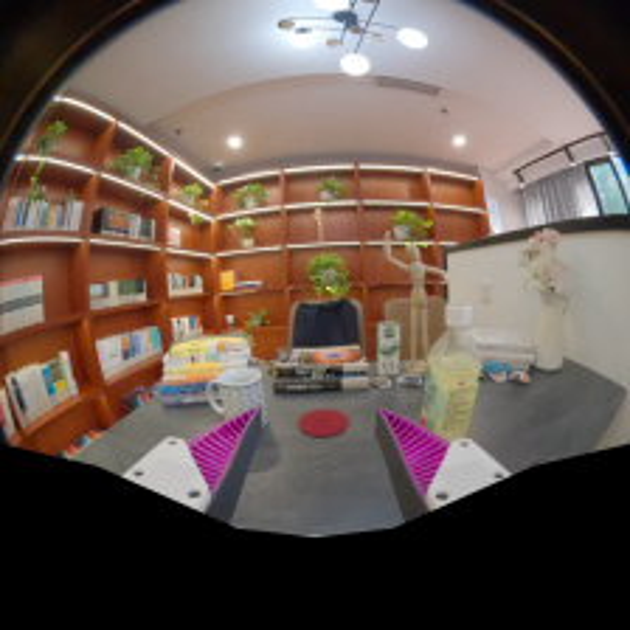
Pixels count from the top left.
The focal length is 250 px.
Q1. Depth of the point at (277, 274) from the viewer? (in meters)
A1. The point at (277, 274) has a depth from the camera of 2.66 meters.

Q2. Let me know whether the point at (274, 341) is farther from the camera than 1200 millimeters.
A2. Yes.

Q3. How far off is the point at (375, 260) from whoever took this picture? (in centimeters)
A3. The z-distance from the camera to the point at (375, 260) is 257 centimeters.

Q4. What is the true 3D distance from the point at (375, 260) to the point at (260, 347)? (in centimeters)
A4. The direct distance between the point at (375, 260) and the point at (260, 347) works out to 161 centimeters.

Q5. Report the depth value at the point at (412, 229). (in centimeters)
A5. In camera coordinates, the point at (412, 229) has a depth of 228 centimeters.

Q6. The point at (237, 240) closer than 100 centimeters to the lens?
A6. No.

